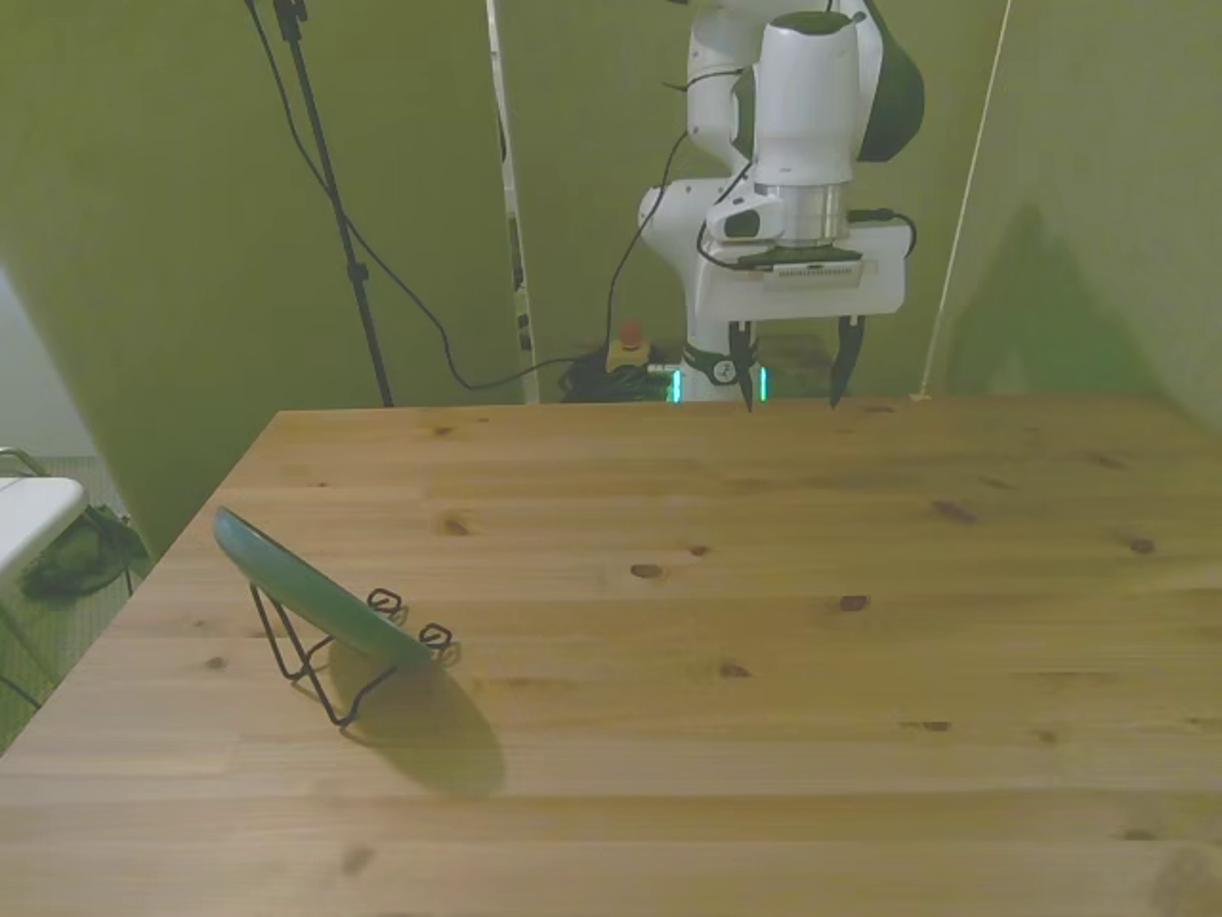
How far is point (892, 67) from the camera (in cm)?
67.4
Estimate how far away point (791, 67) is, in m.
0.595
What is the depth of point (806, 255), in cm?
66.8
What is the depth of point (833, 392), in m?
0.765
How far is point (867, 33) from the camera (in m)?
0.720
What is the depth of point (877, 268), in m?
0.687
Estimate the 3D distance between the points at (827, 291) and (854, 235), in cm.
5.3
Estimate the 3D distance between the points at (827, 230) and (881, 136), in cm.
12.6
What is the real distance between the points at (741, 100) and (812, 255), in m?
0.153
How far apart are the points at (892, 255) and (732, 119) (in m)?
0.195
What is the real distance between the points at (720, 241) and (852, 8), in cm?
29.8
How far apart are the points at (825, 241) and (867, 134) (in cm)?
12.7
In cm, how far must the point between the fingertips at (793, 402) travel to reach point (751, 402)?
4.7
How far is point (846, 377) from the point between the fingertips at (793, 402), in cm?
5.9
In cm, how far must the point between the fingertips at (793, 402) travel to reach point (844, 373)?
5.9
